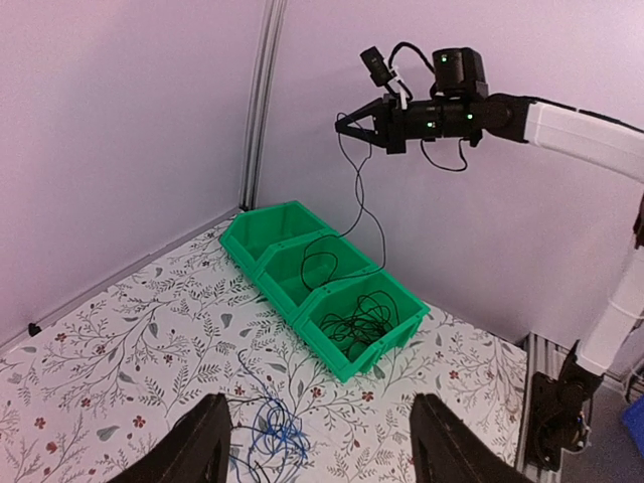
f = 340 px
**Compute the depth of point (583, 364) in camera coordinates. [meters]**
0.359 m

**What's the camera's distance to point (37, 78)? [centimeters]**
29.7 cm

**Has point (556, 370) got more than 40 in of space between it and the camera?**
no

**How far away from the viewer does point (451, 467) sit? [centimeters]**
6.5 cm

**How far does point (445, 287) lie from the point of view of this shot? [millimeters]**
695 mm

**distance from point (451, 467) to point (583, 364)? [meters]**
0.464 m

